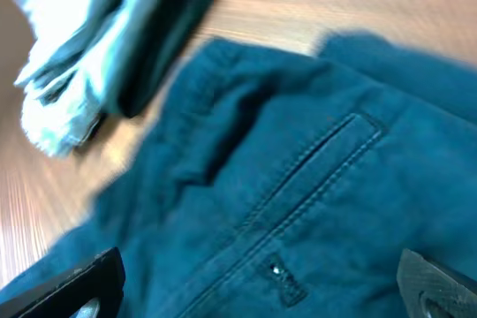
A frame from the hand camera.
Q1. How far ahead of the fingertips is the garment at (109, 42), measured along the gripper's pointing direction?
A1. 22.9 cm.

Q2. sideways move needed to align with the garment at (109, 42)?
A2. Left: 15.7 cm.

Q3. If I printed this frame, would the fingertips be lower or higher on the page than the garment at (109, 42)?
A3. Lower.

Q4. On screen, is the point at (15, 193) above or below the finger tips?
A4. Above.

